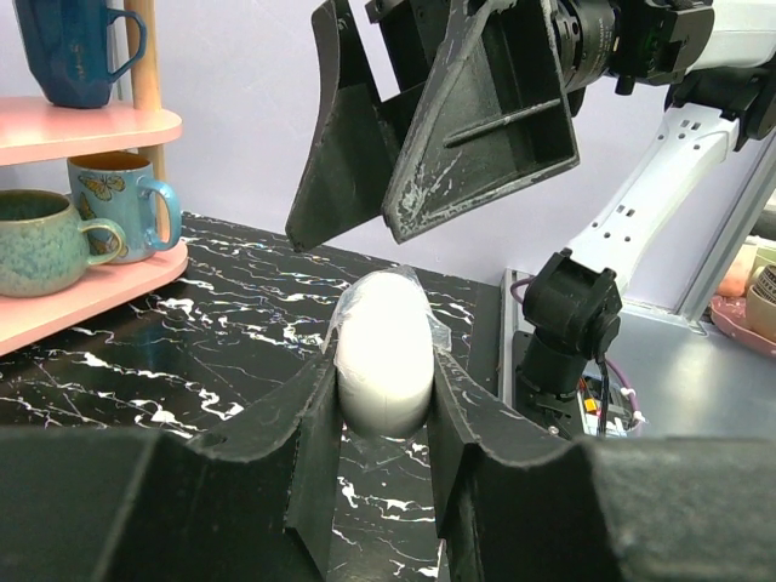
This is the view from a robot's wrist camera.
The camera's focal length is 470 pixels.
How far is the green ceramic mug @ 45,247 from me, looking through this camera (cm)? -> 45.3 cm or so.
